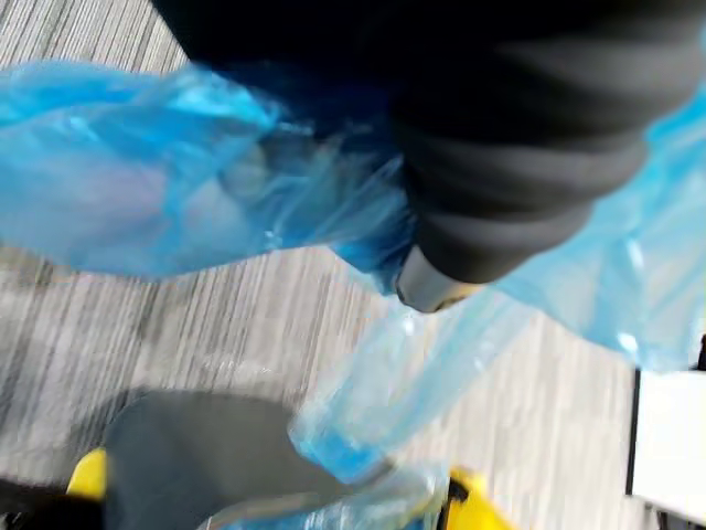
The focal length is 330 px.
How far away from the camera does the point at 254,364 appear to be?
57.2cm

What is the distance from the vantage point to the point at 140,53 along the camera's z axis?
475 millimetres

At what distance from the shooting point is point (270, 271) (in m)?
0.59

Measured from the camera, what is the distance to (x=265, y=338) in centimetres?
58.6

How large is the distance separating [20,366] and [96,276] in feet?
0.42

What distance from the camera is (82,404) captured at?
42.7cm

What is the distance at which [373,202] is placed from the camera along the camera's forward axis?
90 millimetres

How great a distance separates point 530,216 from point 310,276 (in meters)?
0.60

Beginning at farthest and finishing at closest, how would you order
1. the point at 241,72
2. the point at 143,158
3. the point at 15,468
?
the point at 15,468, the point at 143,158, the point at 241,72

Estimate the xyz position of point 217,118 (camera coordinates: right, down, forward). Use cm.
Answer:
(-3.3, -3.6, 7.7)

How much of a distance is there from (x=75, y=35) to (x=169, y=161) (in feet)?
1.78

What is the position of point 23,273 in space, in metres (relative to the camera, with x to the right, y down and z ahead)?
(-0.402, 0.000, 0.392)

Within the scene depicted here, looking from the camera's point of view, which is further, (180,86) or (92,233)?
(92,233)

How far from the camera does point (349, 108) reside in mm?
72

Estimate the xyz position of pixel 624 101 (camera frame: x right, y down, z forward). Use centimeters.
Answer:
(3.1, -2.1, 4.0)

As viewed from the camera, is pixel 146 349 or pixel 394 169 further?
pixel 146 349

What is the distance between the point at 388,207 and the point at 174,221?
70mm

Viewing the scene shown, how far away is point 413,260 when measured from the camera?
85 mm

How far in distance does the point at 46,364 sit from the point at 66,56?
389 mm

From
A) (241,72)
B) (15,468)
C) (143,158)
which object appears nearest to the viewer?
(241,72)

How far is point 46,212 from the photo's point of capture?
11.0 centimetres

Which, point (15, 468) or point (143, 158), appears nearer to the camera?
point (143, 158)

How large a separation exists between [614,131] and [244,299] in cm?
57.2
